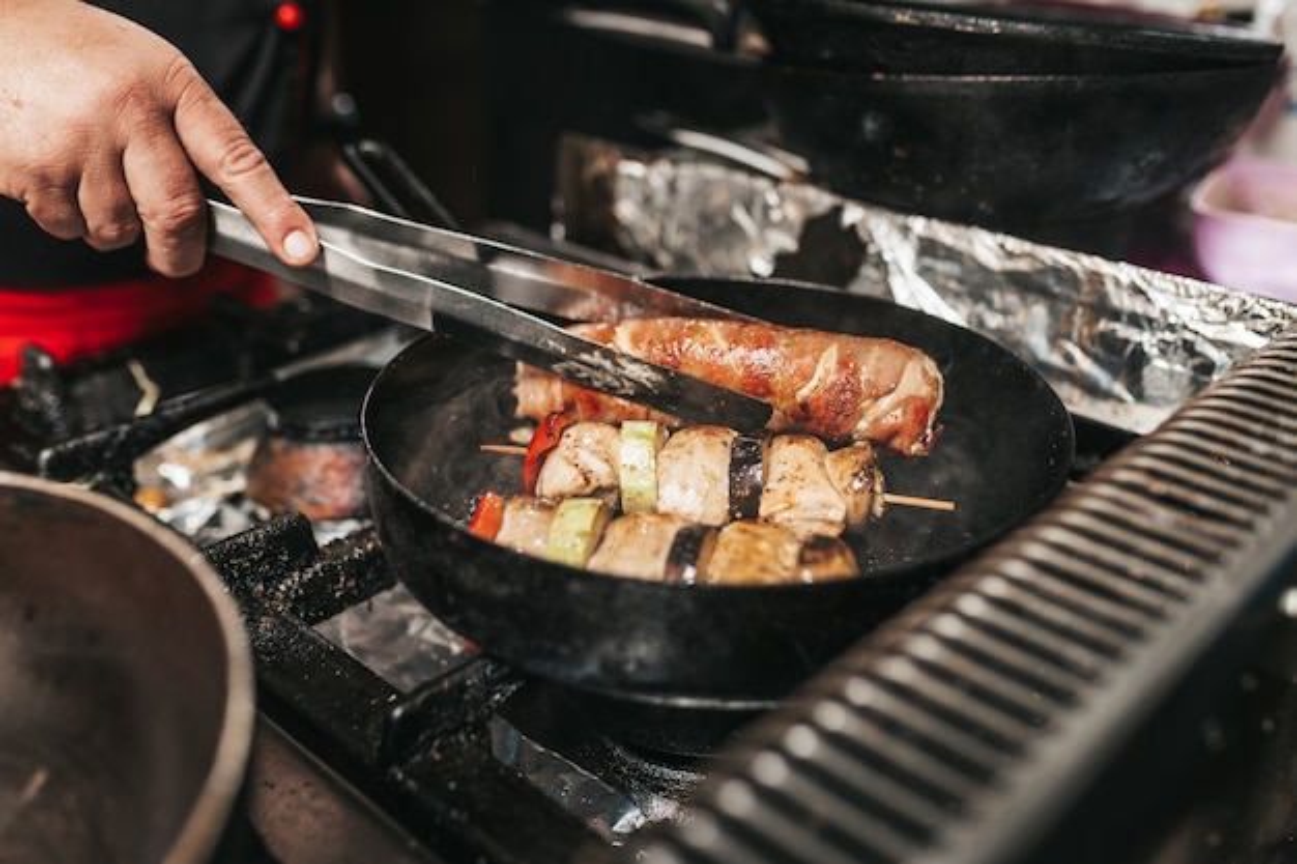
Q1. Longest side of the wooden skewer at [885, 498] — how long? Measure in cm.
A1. I'd put the wooden skewer at [885, 498] at 18.0 centimeters.

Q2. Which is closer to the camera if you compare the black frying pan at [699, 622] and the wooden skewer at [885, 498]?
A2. The nearer one is the black frying pan.

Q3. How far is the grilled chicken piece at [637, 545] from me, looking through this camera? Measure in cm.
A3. Its depth is about 54.1 centimeters.

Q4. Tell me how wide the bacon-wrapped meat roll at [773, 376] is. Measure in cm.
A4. Looks like 4.0 centimeters.

